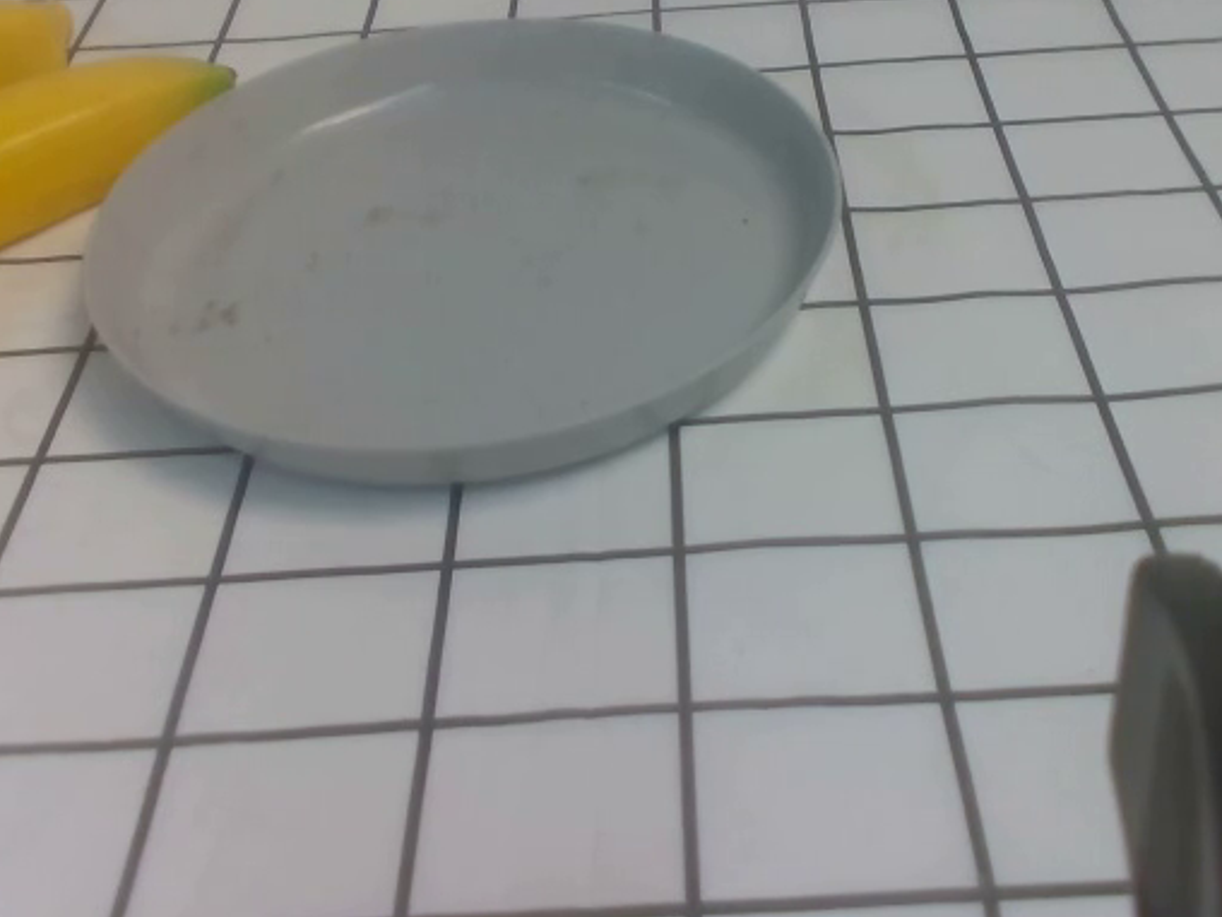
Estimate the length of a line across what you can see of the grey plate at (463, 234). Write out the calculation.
Actual size ≈ 18.7 cm
Edge pixels: (81, 274), (833, 233)
Size in pixels = √((833 - 81)² + (274 - 233)²) = 753 px
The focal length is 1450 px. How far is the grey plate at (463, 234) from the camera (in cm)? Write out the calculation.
Distance from the camera = focal length · actual size / size in pixels = 1450 · 18.7 / 753 = 36.0 cm
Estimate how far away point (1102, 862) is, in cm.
24.5
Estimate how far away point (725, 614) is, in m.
0.290
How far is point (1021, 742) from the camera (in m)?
0.264
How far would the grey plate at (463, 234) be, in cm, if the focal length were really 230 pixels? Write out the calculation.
Distance from the camera = focal length · actual size / size in pixels = 230 · 18.7 / 753 = 5.7 cm
